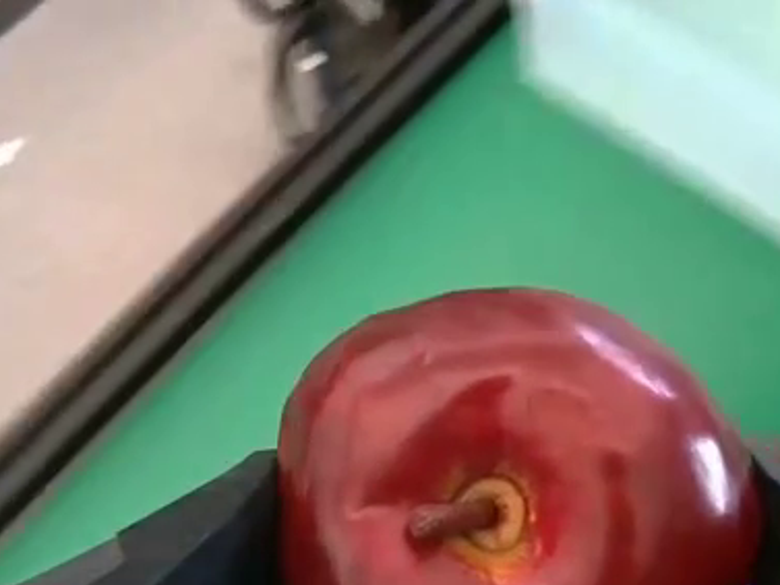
fingers to the red apple at <518, 515> how far
(Unit: mm) Just the number. -> 29
